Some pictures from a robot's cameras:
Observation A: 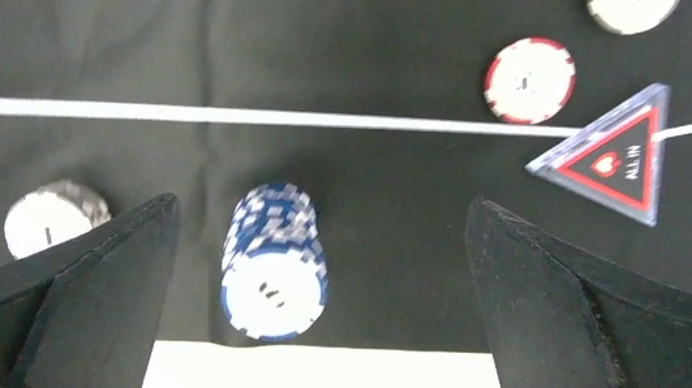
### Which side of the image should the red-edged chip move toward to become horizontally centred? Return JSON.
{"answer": "left"}

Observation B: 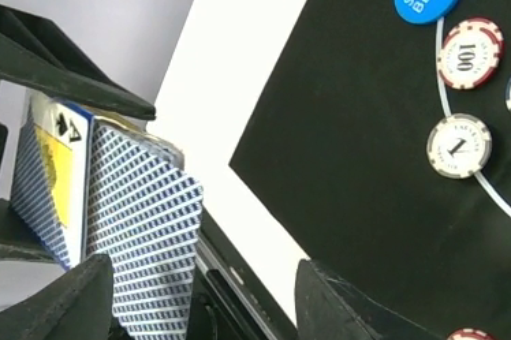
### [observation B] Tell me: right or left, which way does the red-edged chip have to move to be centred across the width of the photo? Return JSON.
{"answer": "left"}

